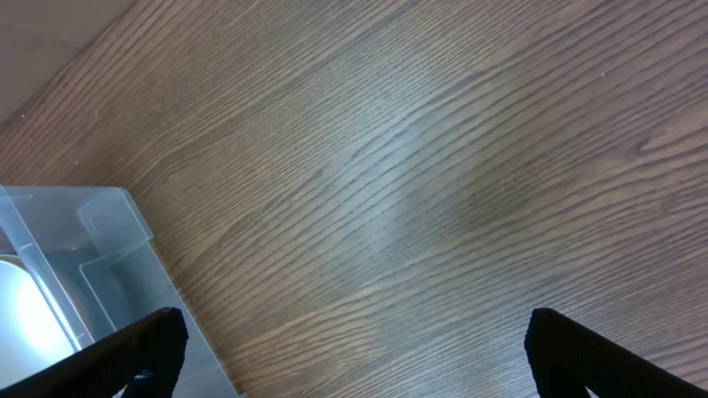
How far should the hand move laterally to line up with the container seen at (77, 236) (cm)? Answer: 28.6 cm to the left.
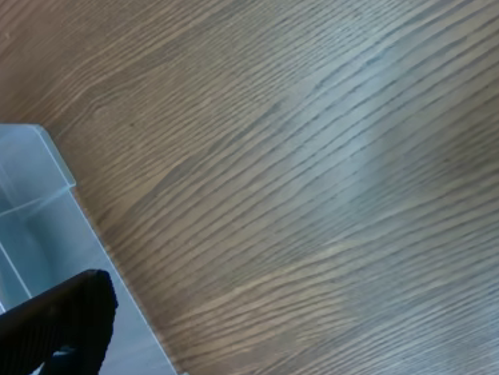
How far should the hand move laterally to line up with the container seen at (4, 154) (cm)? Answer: 29.7 cm to the left.
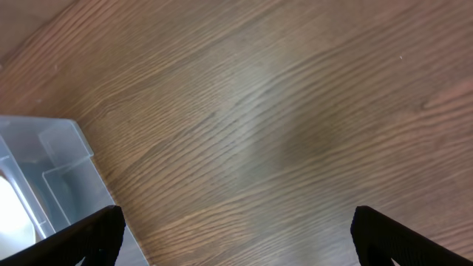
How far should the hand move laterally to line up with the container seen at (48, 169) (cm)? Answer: 27.6 cm to the left.
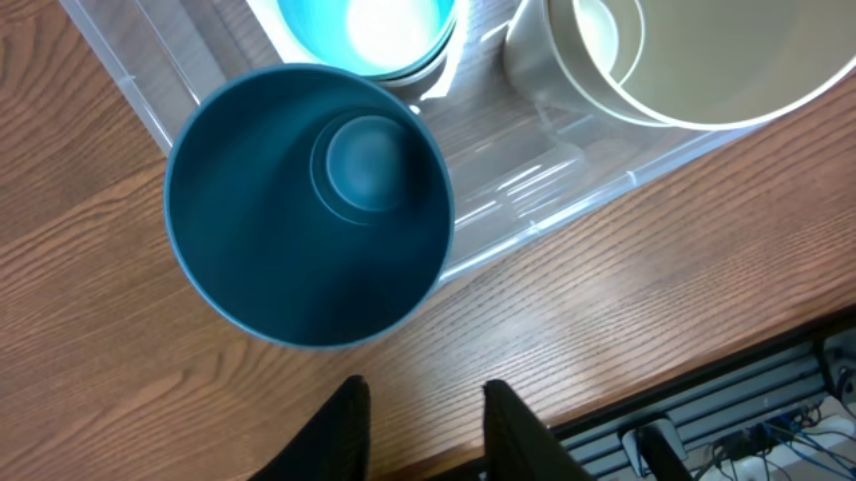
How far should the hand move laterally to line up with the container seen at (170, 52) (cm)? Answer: 13.6 cm to the left.
